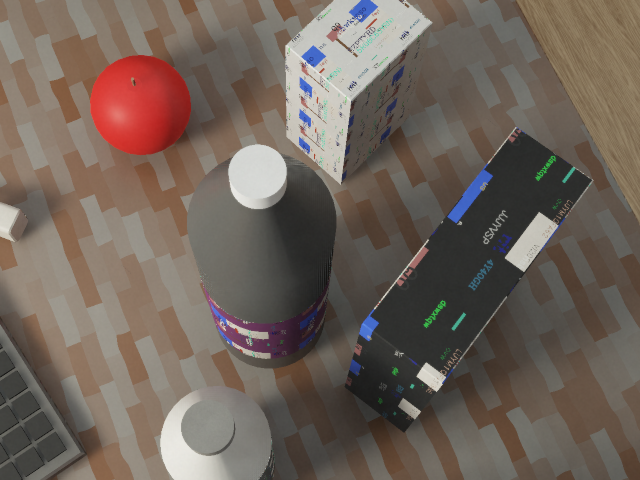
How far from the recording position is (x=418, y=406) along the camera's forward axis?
2.270 ft

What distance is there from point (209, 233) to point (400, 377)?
0.16 meters

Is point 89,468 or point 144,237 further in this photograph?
point 144,237

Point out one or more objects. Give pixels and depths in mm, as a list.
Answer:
- bottle [217, 437]: 585 mm

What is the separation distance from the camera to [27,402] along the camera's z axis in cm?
79.0

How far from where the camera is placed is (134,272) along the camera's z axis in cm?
84.1

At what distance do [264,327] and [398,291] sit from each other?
110 millimetres

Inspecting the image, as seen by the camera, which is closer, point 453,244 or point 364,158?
point 453,244

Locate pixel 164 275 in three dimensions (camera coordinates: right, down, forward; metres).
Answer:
(-0.126, 0.029, 0.841)

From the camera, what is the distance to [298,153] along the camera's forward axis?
0.88 meters

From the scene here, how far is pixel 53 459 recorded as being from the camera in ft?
2.56

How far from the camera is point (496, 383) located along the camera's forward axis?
821 millimetres

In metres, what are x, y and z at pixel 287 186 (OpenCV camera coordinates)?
(-0.017, -0.029, 0.556)

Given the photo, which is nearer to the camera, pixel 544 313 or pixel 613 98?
pixel 544 313

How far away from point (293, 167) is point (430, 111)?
32.5cm

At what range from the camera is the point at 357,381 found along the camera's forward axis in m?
0.76

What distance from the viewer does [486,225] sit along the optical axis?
630mm

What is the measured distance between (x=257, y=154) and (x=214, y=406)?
150 mm
